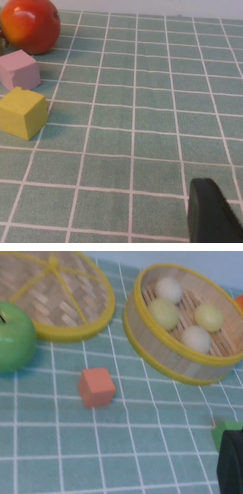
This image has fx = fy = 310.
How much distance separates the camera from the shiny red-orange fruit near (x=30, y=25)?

approximately 38.1 centimetres

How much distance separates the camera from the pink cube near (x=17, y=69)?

approximately 34.0 centimetres

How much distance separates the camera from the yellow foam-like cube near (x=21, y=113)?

approximately 28.6 centimetres

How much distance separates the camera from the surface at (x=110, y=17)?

approximately 53.2 centimetres

